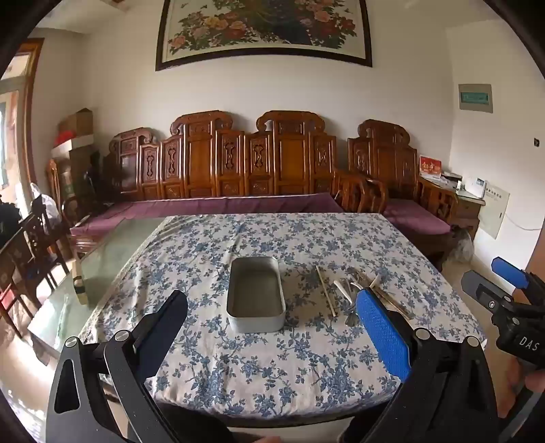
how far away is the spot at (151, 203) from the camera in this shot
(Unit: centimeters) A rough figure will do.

Approx. 143 centimeters.

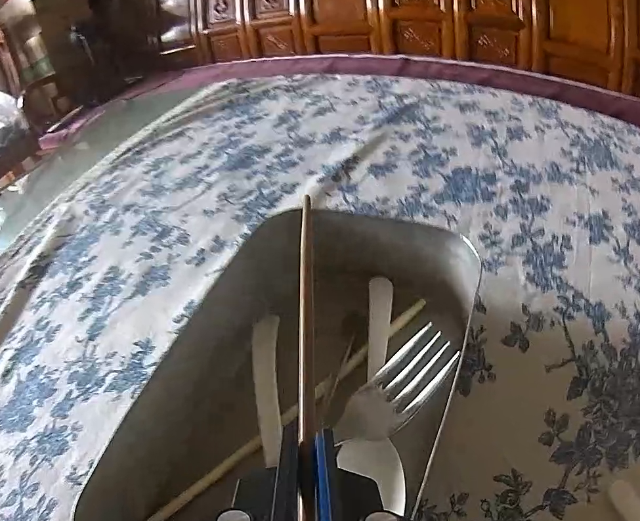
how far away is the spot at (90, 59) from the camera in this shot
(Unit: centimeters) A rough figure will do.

Approx. 131 centimeters.

